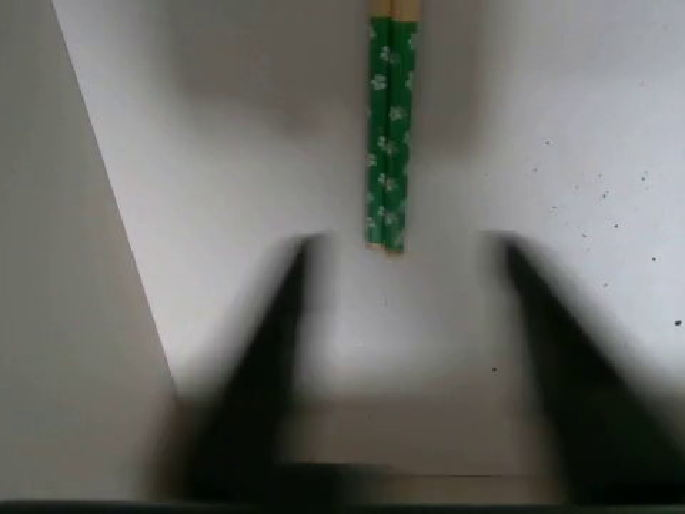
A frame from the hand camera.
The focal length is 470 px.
* **distance point x=104, y=273 to point x=648, y=174 (inches):** 7.1
* **Distance (point x=674, y=63, point x=561, y=79) (inches):** 1.2
* **true distance point x=204, y=303 to point x=444, y=217 (inches):** 3.8
